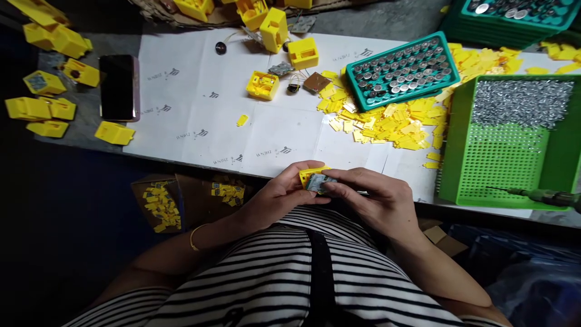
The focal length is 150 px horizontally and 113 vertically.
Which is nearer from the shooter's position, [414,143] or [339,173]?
[339,173]

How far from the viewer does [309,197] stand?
184mm

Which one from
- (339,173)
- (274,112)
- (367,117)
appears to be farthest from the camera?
(274,112)

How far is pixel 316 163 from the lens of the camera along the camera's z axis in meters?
0.197

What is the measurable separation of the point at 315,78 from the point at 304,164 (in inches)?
7.69

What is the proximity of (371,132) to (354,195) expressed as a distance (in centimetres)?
15.9

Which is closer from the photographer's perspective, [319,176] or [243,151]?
[319,176]

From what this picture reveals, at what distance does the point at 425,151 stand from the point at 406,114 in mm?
89

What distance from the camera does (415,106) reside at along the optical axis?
233 millimetres

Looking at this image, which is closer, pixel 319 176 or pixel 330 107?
pixel 319 176

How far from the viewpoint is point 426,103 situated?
0.236 meters

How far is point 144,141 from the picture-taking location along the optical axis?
297 mm

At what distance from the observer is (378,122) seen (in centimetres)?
24.3

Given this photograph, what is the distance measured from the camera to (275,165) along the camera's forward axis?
0.273 metres

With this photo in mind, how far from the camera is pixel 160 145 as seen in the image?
294 millimetres

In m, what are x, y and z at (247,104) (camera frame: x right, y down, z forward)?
(-0.087, -0.144, 0.269)

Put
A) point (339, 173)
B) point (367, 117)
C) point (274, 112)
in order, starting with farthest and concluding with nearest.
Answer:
point (274, 112), point (367, 117), point (339, 173)

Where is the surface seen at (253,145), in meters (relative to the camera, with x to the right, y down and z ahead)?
(-0.076, -0.044, 0.274)

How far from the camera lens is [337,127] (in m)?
0.254

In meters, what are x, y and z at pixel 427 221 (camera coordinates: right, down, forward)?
(0.708, 0.409, 0.779)

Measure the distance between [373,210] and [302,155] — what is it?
15.7cm

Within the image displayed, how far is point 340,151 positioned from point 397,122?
104 millimetres

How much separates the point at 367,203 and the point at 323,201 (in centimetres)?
5.7
